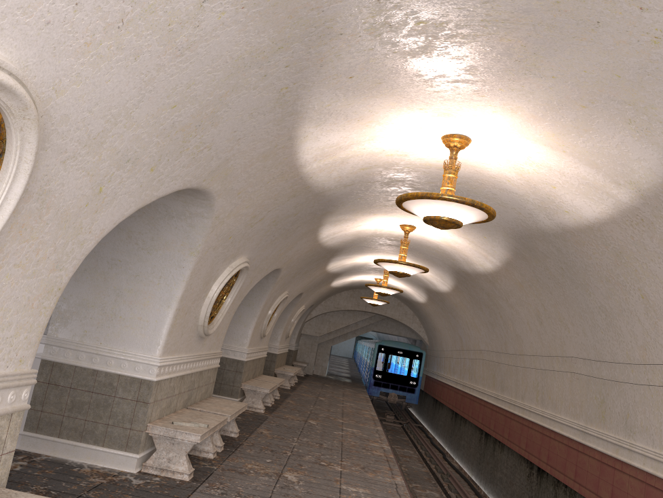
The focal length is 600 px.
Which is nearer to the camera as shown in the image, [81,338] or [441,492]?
[81,338]

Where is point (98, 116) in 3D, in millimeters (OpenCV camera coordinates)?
(-1255, -714, 3240)

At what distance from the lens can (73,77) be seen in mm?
2850

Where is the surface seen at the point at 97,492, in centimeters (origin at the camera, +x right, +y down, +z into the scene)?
(-216, 225, 556)

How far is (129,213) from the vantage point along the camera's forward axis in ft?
14.3

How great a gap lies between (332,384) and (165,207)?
18.1m

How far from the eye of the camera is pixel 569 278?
26.8ft

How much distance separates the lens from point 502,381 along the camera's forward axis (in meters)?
13.4

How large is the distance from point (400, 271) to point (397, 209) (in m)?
1.39

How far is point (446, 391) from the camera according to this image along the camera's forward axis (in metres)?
20.1

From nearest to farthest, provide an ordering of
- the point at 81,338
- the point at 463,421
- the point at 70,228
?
1. the point at 70,228
2. the point at 81,338
3. the point at 463,421

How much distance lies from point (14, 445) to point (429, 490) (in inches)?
443

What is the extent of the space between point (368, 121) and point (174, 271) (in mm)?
2664

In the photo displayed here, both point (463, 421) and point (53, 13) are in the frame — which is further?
point (463, 421)

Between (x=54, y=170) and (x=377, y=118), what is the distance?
3.19 meters

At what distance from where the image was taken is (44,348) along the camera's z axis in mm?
6619

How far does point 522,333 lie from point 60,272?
938 cm

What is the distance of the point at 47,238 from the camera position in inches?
139

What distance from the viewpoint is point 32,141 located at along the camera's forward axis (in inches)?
109

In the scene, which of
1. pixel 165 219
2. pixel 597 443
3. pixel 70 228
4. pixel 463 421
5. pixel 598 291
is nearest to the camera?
pixel 70 228

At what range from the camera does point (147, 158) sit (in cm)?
402

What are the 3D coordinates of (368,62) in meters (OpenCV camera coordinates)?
(0.27, -1.37, 4.45)

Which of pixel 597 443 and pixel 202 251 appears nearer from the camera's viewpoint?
pixel 202 251
